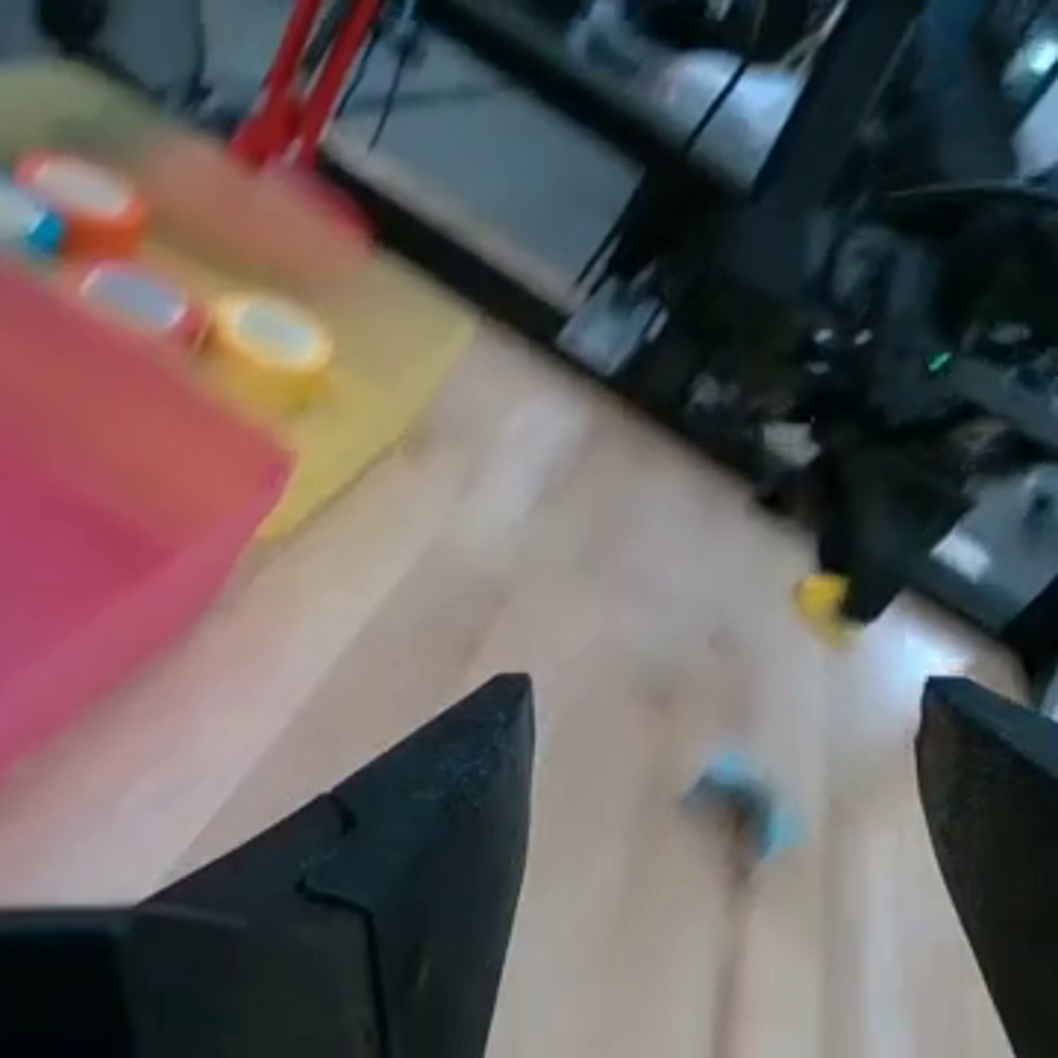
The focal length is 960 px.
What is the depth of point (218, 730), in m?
0.33
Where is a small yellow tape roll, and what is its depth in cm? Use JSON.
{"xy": [274, 351], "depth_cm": 47.5}
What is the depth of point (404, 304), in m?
0.53
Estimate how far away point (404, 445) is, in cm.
51.9
